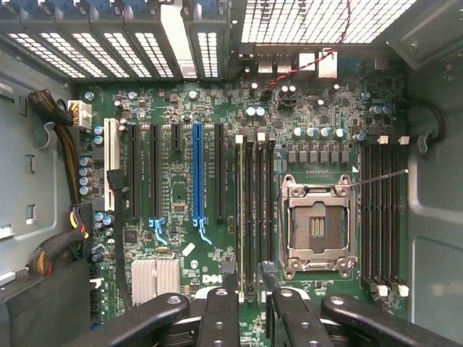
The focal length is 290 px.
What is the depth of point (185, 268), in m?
0.278
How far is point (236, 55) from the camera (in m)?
0.259
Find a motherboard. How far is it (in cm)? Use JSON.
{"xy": [213, 173], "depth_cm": 27.8}
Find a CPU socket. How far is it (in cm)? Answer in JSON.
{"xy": [317, 212], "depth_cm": 27.8}
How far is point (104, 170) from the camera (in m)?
0.276
